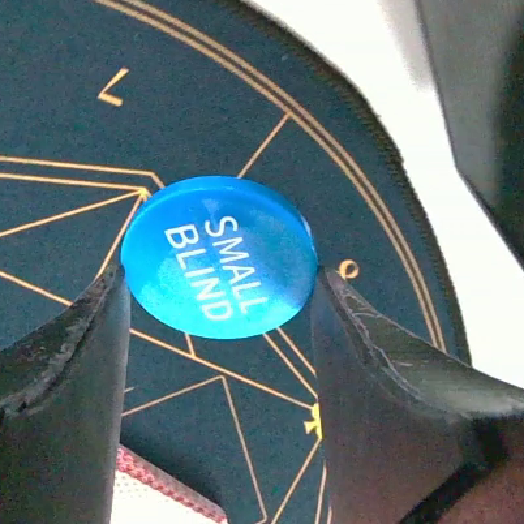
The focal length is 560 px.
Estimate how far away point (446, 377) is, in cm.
7.7
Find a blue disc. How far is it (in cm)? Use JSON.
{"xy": [217, 250], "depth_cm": 13.8}
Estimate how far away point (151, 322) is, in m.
0.261
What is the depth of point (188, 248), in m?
0.139
